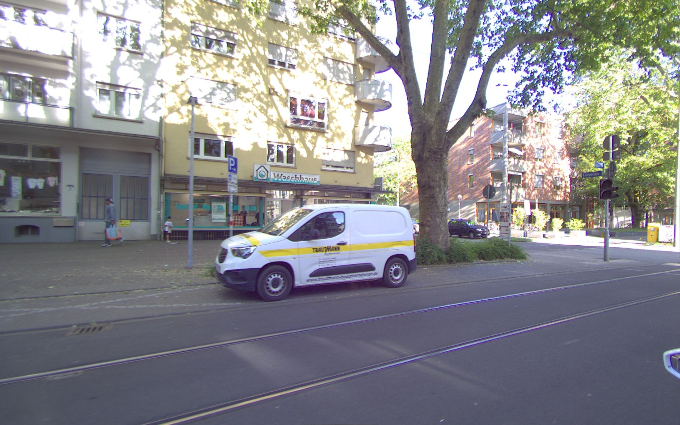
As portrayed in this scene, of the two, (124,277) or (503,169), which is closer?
(124,277)

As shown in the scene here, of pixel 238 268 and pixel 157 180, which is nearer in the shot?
pixel 238 268

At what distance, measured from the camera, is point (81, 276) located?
8167 mm

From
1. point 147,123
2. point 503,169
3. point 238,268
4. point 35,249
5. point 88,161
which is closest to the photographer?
point 238,268

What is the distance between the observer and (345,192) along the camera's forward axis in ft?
82.3

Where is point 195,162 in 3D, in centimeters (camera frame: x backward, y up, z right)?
(-1799, 263, -758)

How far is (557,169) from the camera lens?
43011mm

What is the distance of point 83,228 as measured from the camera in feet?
52.0

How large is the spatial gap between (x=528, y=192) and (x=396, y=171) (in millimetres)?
16068

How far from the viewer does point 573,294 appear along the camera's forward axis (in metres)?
6.93

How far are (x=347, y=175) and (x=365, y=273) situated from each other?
15.4 meters

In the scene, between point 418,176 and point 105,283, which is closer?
point 105,283

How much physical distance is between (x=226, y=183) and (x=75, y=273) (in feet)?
13.9

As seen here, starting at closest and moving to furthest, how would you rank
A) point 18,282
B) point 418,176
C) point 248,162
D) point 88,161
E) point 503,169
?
point 18,282
point 418,176
point 88,161
point 248,162
point 503,169

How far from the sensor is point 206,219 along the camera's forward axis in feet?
61.5

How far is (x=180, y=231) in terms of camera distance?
17.6 meters

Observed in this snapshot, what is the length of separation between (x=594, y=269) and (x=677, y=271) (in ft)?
7.25

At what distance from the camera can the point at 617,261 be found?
40.6 ft

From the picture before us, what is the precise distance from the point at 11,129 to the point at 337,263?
15.6 meters

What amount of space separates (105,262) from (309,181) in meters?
11.7

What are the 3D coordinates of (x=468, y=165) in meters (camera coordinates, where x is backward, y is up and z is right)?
(-42.44, 5.82, 15.26)

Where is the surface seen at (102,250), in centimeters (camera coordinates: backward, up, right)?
(-1251, -124, -863)

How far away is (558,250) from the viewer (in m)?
16.3
